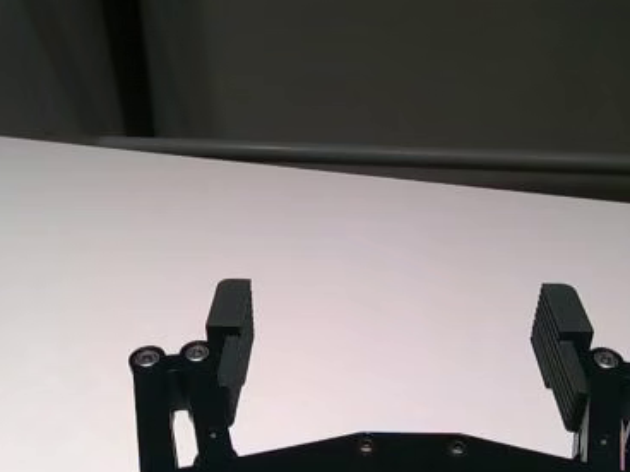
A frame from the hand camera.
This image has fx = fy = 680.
How far is the spot at <238, 188> from me, looking through this camera? Roughly is fine. Use a full sentence. Looking through the camera, the spot at <238, 188> is about 45 cm away.
How far is the spot at <346, 424> from me, looking through this camera? Roughly is fine. Use a full sentence. Looking through the camera, the spot at <346, 424> is about 28 cm away.
How far is the spot at <197, 147> from me, looking through this camera? Roughly is fine. Use a full sentence. Looking through the camera, the spot at <197, 147> is about 78 cm away.
How far is the spot at <505, 300> from me, looking through this camera? Roughly is fine. Use a full sentence. Looking through the camera, the spot at <505, 300> is about 34 cm away.
